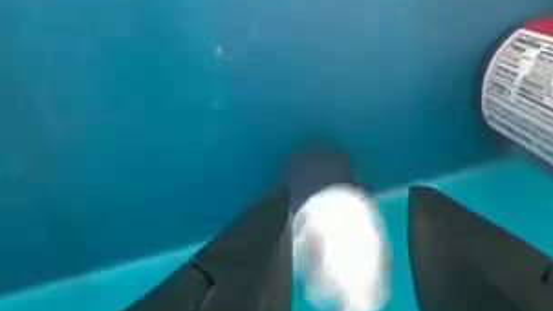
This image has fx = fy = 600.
The camera is separated from the small food coloring bottle located at [343, 257] by 11 cm.
The range from the camera to the spot at pixel [193, 295] is 7 cm.
From the lens, the spot at pixel [107, 68] is about 13 cm away.
Seen from the camera, of the spot at pixel [339, 231] and the spot at pixel [350, 21] the further one is the spot at pixel [350, 21].
Along the camera's viewing axis, the spot at pixel [466, 161] is 15 cm out.
